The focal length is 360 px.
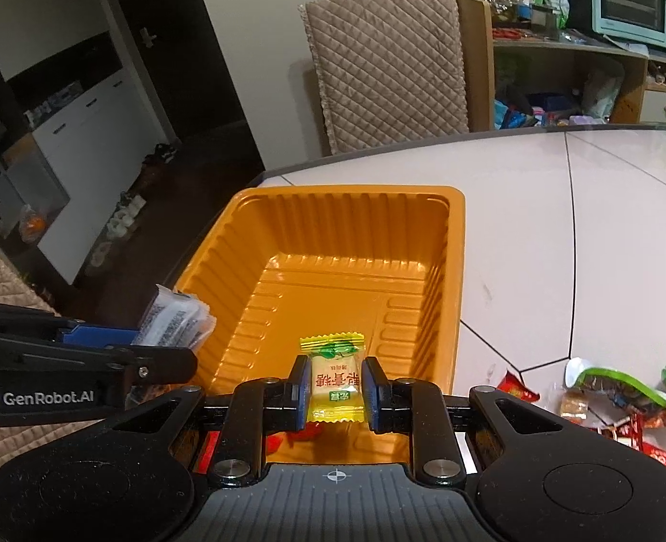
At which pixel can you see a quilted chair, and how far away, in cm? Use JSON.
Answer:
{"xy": [385, 61], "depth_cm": 87.7}

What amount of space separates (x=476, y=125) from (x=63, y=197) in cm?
208.1

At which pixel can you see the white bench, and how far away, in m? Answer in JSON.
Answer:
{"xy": [553, 216], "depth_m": 0.325}

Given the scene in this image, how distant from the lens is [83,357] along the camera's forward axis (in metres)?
0.102

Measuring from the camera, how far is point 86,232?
70.35 inches

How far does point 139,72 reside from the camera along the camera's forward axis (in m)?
2.238

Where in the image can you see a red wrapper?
[305,432]

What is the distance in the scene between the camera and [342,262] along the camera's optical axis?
340 millimetres

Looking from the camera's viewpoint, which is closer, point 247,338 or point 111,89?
point 247,338

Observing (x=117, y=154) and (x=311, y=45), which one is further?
(x=117, y=154)

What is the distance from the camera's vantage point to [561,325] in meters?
0.245

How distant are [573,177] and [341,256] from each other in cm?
31.0

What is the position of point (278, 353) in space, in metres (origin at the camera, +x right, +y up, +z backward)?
(-0.045, -0.067, -0.287)

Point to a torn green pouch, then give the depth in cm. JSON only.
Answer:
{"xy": [625, 384], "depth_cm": 16.5}

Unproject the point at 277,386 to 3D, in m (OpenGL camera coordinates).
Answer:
(-0.016, -0.033, -0.098)

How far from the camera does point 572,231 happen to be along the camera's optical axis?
30.6 cm

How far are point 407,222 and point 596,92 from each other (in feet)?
3.880

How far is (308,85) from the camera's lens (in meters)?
1.154

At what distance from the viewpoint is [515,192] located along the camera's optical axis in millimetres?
364

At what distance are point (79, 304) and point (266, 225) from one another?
186.9 centimetres

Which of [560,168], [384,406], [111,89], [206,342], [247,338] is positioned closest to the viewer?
[384,406]
